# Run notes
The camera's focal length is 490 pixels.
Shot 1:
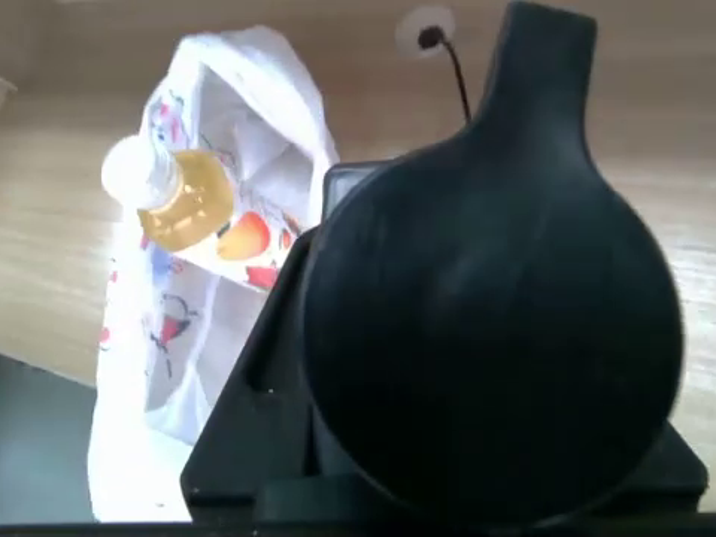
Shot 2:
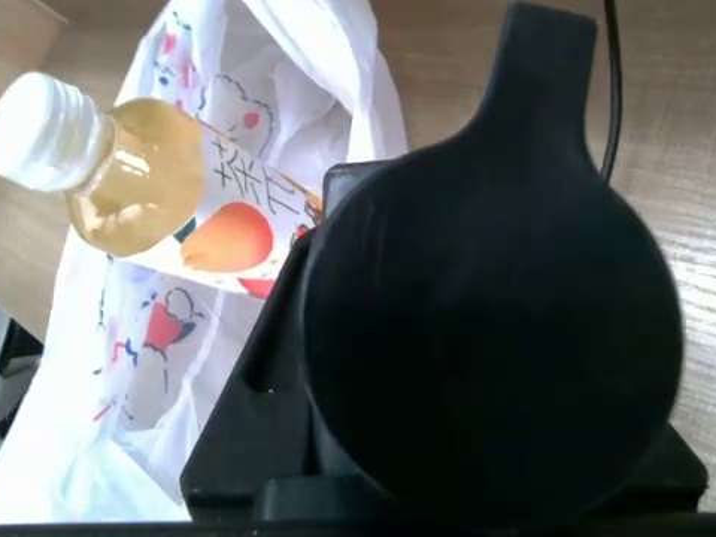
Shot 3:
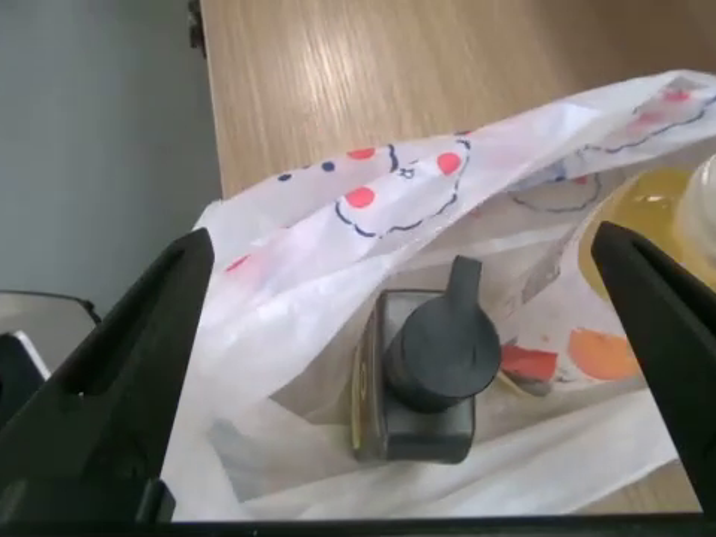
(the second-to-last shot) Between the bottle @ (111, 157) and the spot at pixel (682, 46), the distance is 26.6 cm.
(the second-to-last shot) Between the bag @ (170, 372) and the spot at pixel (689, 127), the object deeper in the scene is the bag @ (170, 372).
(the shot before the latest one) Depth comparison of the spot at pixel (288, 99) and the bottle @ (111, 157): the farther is the spot at pixel (288, 99).
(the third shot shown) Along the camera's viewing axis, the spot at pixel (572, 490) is 24.4 cm out.
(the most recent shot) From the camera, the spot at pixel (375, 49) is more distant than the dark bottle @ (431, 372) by 18.5 cm.
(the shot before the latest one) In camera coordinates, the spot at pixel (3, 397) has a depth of 135.8 cm.
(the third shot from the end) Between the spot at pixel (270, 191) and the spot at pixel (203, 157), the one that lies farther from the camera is the spot at pixel (270, 191).
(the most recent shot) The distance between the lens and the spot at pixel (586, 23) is 37.9 cm.
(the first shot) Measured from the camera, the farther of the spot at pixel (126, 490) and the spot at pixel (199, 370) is the spot at pixel (199, 370).
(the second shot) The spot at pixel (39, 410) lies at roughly 23.7 cm from the camera.
